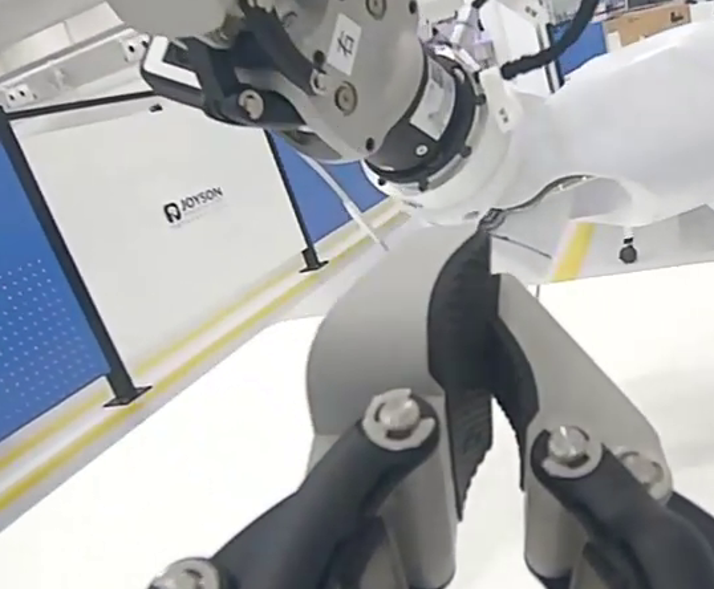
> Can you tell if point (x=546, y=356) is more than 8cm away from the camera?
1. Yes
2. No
1
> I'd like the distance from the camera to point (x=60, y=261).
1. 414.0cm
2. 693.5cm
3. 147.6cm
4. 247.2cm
4
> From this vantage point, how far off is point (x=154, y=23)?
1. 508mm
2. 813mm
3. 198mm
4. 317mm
3
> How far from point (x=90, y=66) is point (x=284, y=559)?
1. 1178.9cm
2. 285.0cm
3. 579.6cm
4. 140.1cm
3
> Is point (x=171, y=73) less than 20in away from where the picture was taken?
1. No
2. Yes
2
